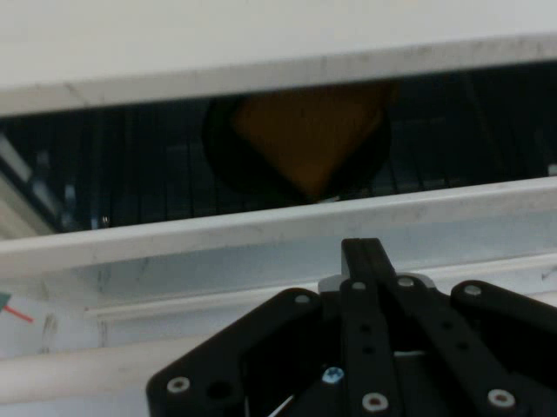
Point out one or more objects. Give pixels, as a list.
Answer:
- handle bar (60, 382)

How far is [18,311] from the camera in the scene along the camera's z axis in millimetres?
470

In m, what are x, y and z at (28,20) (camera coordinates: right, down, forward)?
(-0.106, -0.079, 0.224)

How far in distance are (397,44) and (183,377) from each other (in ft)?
0.52

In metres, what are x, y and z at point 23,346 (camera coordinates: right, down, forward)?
(-0.218, 0.119, 0.455)

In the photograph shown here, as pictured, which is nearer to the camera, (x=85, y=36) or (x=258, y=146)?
(x=85, y=36)

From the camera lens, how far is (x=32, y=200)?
29.9 cm

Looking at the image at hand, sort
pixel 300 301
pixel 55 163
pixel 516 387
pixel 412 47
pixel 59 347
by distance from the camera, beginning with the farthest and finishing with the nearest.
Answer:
1. pixel 59 347
2. pixel 55 163
3. pixel 412 47
4. pixel 300 301
5. pixel 516 387

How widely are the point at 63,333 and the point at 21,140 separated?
230 millimetres

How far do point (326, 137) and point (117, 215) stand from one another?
176 millimetres

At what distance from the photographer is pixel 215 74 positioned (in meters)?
0.21

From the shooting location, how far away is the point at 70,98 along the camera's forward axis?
21.4 cm

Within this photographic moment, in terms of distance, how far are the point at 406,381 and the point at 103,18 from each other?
0.19 meters

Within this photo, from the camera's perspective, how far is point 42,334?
0.46 metres

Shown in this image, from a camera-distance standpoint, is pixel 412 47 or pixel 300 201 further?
pixel 300 201

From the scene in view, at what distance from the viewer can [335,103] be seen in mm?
395

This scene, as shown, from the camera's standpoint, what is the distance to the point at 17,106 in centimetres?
21.4

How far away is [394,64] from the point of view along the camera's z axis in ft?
0.71
